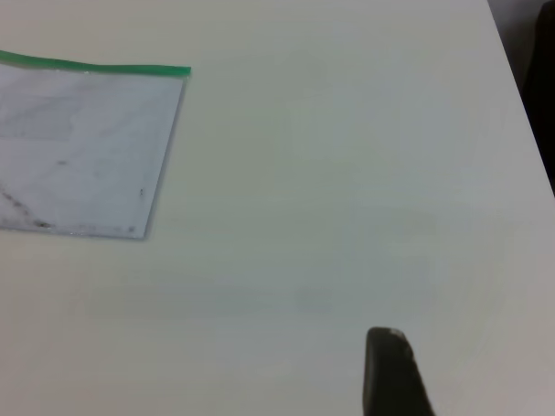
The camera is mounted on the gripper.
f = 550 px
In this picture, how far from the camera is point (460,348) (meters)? 0.479m
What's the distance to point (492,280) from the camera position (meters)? 0.513m
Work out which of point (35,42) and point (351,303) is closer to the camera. Point (351,303)
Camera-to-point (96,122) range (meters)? 0.619m
